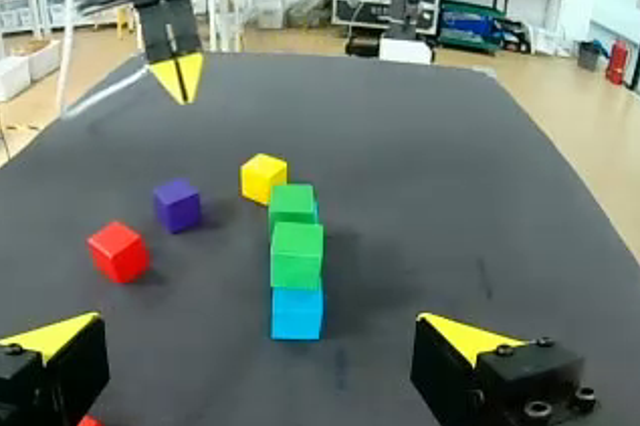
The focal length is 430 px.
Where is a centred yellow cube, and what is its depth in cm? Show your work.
Location: (265, 170)
Endpoints: (263, 154), (263, 204)
Apparent size = 204 - 154 = 50 px
Physical size ≈ 4.5 cm
Depth = focal length * physical size / apparent size = 430 * 4.5 / 50 = 38.7 cm
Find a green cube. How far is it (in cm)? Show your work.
Location: (295, 241)
Endpoints: (296, 223), (296, 287)
Apparent size = 287 - 223 = 64 px
Physical size ≈ 3.9 cm
Depth = focal length * physical size / apparent size = 430 * 3.9 / 64 = 26.2 cm
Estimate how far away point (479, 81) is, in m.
0.676
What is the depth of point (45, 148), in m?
0.464
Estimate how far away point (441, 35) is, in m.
3.729
